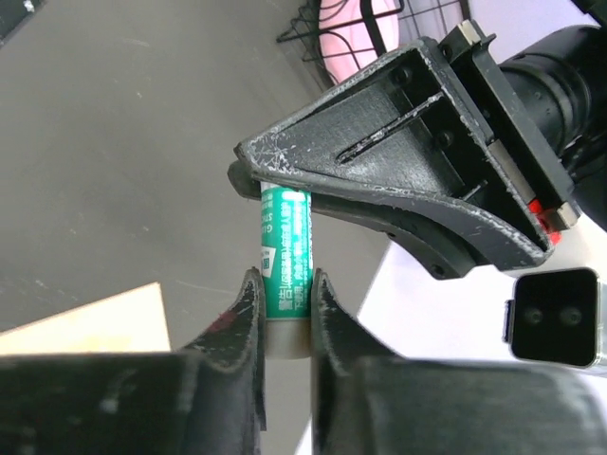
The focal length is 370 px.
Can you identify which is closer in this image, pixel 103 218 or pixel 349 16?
pixel 103 218

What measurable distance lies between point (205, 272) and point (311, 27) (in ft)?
1.275

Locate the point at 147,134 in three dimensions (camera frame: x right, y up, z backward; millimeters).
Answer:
(-168, 104, -399)

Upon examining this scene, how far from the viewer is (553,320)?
0.160 metres

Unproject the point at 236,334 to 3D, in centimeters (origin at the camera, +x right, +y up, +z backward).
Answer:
(-1.6, -2.5, -9.0)

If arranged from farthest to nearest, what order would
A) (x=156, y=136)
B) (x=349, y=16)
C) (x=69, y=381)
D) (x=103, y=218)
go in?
(x=349, y=16) > (x=156, y=136) > (x=103, y=218) > (x=69, y=381)

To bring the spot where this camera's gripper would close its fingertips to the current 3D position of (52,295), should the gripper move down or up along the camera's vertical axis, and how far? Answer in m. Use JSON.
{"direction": "down", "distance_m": 0.042}

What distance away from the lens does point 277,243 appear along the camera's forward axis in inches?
5.23

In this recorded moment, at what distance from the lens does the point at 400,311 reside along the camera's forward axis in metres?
0.798

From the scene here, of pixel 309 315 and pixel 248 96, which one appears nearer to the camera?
pixel 309 315

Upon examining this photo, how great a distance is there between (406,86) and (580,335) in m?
0.123

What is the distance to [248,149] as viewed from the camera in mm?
131

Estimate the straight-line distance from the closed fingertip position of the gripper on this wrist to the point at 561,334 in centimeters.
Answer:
11.6

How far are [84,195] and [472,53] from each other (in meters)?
0.358

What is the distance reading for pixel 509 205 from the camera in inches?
5.65

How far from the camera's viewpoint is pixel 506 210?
14.5 cm

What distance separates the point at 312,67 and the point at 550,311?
1.670 ft

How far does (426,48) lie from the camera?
140 mm

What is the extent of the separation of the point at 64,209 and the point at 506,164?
0.370 m

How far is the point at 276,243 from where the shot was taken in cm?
13.3

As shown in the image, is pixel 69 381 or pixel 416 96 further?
pixel 416 96

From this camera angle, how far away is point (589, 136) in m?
0.183

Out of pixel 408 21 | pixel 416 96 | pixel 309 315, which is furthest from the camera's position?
pixel 408 21

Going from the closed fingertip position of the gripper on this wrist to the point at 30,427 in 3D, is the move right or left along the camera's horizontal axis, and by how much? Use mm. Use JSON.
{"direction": "left", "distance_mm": 18}

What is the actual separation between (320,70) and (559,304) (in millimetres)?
519

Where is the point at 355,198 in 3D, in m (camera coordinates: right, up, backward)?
(0.020, 0.012, -0.143)

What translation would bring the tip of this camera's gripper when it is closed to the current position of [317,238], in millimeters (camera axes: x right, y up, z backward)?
(28, 7, -502)
